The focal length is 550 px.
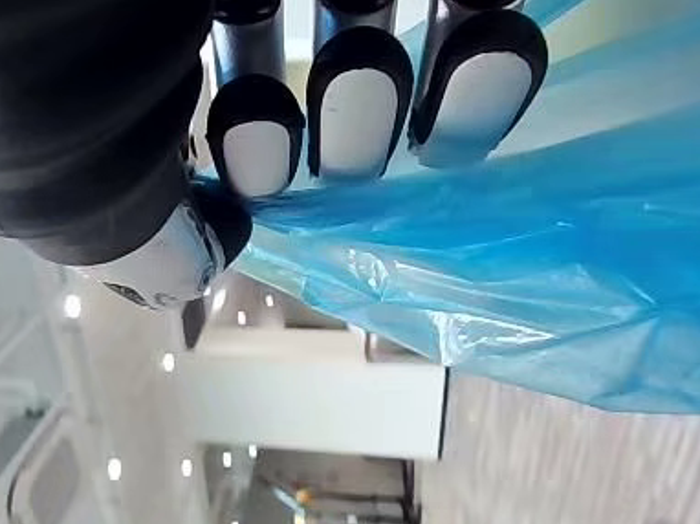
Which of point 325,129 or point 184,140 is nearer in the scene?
point 184,140

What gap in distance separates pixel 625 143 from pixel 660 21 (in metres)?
0.06

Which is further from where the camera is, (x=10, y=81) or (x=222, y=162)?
(x=222, y=162)

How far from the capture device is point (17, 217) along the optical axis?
0.204 feet

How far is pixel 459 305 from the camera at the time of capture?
0.13 meters

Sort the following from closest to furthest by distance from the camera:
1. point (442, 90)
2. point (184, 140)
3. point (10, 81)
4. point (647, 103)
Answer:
1. point (10, 81)
2. point (184, 140)
3. point (442, 90)
4. point (647, 103)

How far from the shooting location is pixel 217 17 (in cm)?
9.7

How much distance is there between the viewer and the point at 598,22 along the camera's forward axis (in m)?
0.18

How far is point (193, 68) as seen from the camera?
2.66 inches

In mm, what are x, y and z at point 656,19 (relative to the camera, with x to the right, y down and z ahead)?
(86, -70, 172)

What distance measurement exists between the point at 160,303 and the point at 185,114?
4.4 centimetres

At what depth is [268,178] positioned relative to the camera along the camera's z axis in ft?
0.35

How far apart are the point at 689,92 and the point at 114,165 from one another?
0.15 meters

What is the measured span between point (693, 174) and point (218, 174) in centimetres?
9.7

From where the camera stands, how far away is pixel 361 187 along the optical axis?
120 mm

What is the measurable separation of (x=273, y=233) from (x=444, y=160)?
40mm

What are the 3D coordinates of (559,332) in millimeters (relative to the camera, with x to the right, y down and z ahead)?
(43, 15, 126)

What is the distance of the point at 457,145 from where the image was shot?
0.12 m

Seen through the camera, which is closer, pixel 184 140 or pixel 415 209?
pixel 184 140

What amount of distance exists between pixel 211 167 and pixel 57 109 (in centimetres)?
5.8

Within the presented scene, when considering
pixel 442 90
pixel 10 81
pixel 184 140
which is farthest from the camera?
pixel 442 90

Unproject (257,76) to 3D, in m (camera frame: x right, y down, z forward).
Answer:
(-0.017, -0.034, 0.099)

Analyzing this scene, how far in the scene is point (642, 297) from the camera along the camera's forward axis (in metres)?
0.12
